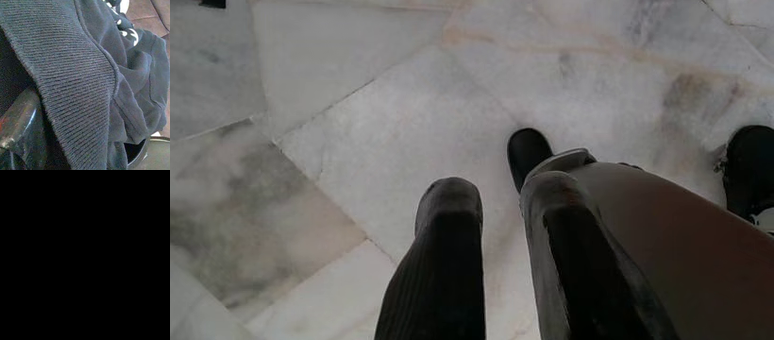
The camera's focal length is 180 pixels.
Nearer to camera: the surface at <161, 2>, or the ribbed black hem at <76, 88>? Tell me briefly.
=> Closer: the ribbed black hem at <76, 88>
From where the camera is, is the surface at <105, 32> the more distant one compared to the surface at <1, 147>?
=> yep
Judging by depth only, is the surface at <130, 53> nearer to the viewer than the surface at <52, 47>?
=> nope
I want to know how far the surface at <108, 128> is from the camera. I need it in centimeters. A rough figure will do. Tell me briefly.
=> The camera is 8 cm from the surface at <108, 128>.
